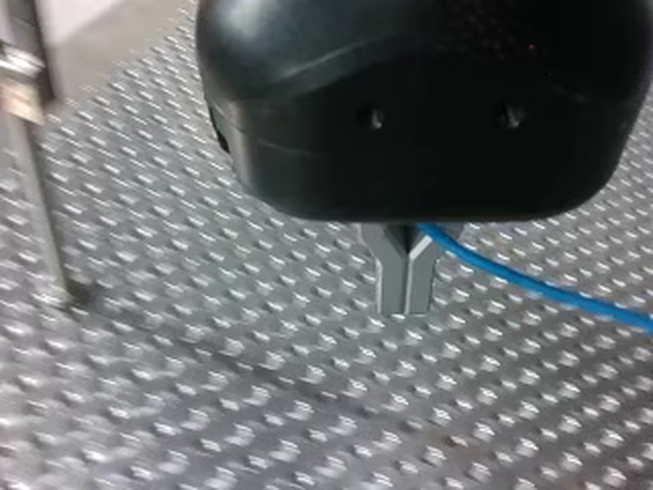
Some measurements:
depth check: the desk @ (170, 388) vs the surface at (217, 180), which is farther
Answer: My answer is the surface at (217, 180).
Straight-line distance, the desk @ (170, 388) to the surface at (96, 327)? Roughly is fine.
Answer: My estimate is 5 cm.
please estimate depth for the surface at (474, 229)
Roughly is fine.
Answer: Close to 38 cm.
